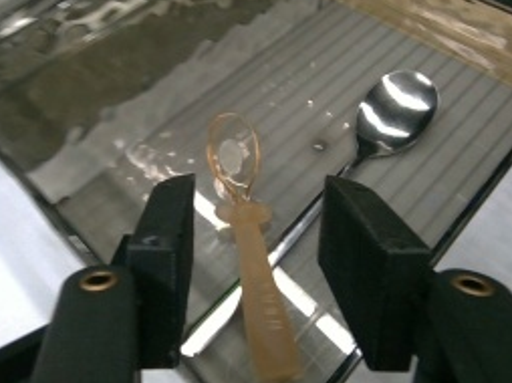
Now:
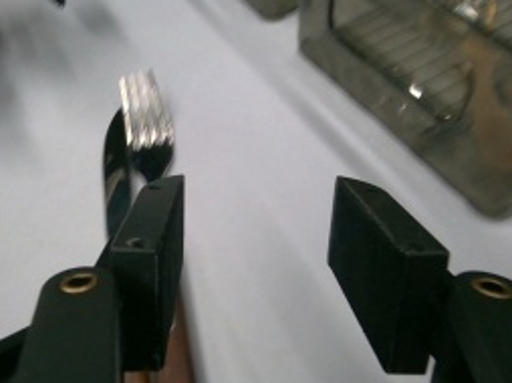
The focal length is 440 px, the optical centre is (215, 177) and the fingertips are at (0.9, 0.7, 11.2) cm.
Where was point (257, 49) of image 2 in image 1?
[3, 216]
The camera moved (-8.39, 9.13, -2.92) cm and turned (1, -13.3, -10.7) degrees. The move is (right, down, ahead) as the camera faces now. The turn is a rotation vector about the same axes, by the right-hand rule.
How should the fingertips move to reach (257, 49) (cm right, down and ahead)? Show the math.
In image 1: (3, 216)
Lens distortion: small
Corrected for the turn = (3, 216) rotated by (-1, 13.3, 10.7) degrees = (114, 192)
Shift in x = 114 − 257 = -143 px
Pixels from centre = 114 − 215 = -101 px
Depth = (focal length × move right − pixels from centre × move ahead) ÷ shift = (440 × (-8.39) − (-101) × (-2.92)) ÷ (-143) = (-3691.6 − 294.92) ÷ (-143) = -3986.52 ÷ (-143) = 27.9 cm
Right of the camera = (x − centre x) × depth ÷ focal length = (257 − 215) × 27.9 ÷ 440 = 2.7 cm
Down from the camera = (y − centre y) × depth ÷ focal length = (49 − 177) × 27.9 ÷ 440 = -8.1 cm
Offset = (right, down, depth) − fingertips = (2.7, -8.1, 27.9) − (0.9, 0.7, 11.2) = (1.8, -8.8, 16.7) cm
Is that point where the fingertips would close? no
